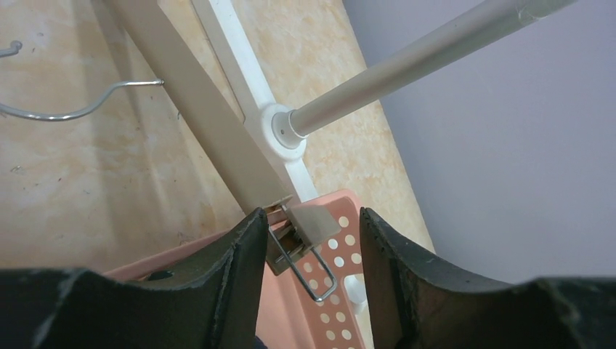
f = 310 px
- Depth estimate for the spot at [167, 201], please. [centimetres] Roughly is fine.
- 21 cm
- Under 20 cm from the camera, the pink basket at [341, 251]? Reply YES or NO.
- NO
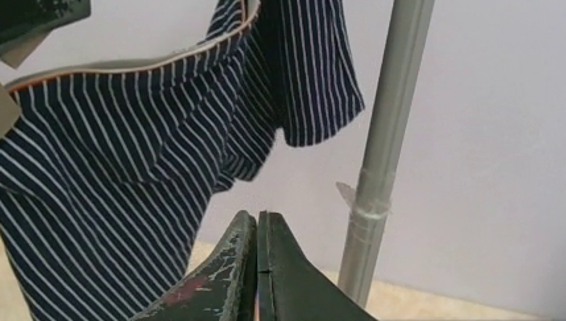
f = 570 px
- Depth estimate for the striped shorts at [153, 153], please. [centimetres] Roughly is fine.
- 33 cm
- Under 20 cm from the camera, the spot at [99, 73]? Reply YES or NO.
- NO
